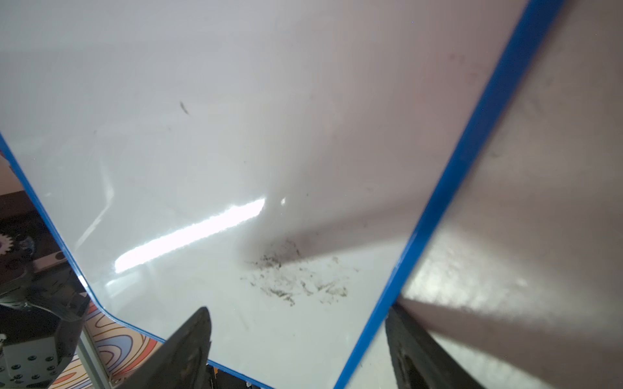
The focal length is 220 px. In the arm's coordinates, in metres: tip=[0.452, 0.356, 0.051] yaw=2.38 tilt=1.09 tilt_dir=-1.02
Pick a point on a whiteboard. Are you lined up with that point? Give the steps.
Whiteboard: at (232, 141)
Where the gripper would land, going straight down: (337, 304)
Offset right in the image ≈ -0.017 m
Offset up in the image ≈ 0.070 m
Image right, in the arm's axes = (cos(yaw), sin(yaw)) = (cos(2.38), sin(2.38)) = (-0.724, 0.690)
Image up, in the arm's axes = (-sin(yaw), cos(yaw)) = (-0.690, -0.724)
Move = offset right × image right + offset up × image up = -0.017 × (-0.724, 0.690) + 0.070 × (-0.690, -0.724) = (-0.036, -0.062) m
Goal = tip + move = (0.452, 0.356) + (-0.036, -0.062) = (0.416, 0.294) m
Length of the move = √((-0.036)² + (-0.062)²) = 0.072 m
Lined up (within 0.02 m)? 0.072 ≥ 0.02, so no
